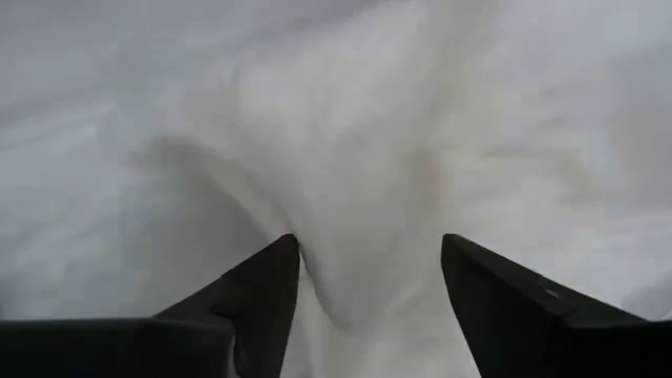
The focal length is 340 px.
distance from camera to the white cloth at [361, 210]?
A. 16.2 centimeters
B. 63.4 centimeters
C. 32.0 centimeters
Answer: A
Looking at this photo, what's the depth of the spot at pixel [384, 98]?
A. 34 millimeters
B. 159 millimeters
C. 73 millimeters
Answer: B
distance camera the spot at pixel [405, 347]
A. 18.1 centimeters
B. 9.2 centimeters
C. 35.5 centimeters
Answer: A
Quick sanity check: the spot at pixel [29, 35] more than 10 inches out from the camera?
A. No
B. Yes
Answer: A
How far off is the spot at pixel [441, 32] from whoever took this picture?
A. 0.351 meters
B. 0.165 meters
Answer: B
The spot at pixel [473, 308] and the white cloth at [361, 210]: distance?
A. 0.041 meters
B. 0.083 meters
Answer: B
